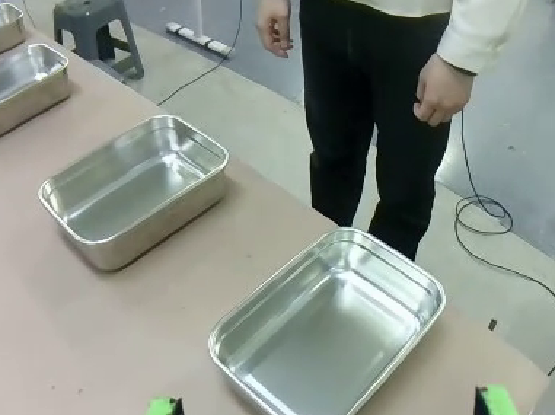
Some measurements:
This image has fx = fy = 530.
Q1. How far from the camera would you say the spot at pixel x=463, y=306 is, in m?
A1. About 1.564 m

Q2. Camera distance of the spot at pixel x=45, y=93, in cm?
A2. About 69.5 cm

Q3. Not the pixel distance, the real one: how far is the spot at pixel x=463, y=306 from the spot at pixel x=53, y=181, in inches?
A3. About 53.8 in

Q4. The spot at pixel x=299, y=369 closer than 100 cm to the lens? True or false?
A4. True

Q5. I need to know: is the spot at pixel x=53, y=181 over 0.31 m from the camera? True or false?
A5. True

